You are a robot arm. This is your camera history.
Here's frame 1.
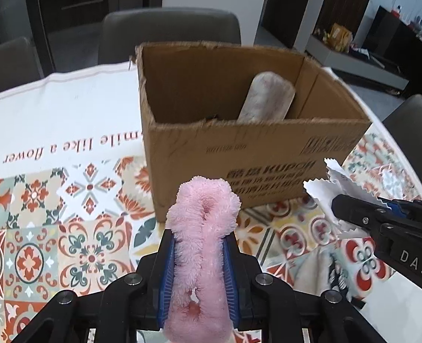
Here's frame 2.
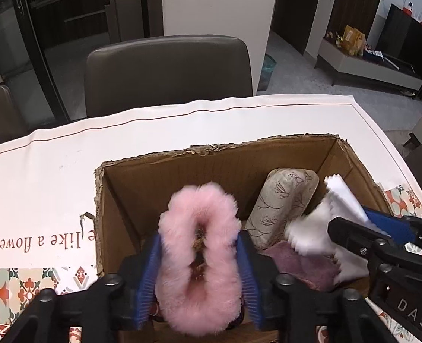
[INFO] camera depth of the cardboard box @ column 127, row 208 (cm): 21.5
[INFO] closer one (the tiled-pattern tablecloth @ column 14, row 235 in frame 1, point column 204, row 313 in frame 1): point column 204, row 313 in frame 1
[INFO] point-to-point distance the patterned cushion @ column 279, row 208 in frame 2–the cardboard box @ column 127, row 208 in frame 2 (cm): 14.9
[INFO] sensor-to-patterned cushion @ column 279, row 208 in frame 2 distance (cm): 21.0
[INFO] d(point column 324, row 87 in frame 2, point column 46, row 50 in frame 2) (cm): 353.3
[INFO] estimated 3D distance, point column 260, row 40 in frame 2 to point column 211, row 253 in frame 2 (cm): 133.9
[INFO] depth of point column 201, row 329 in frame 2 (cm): 11.4
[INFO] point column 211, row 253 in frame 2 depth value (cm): 12.0
